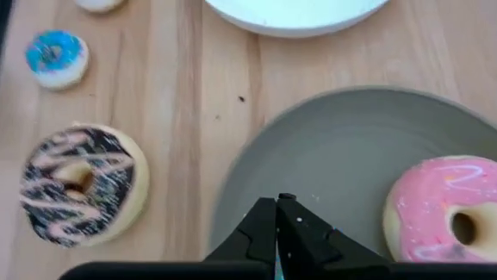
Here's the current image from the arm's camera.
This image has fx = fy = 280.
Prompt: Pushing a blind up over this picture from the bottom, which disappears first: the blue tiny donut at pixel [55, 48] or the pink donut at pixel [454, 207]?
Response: The pink donut.

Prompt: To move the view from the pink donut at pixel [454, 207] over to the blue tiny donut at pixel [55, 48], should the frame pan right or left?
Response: Left.

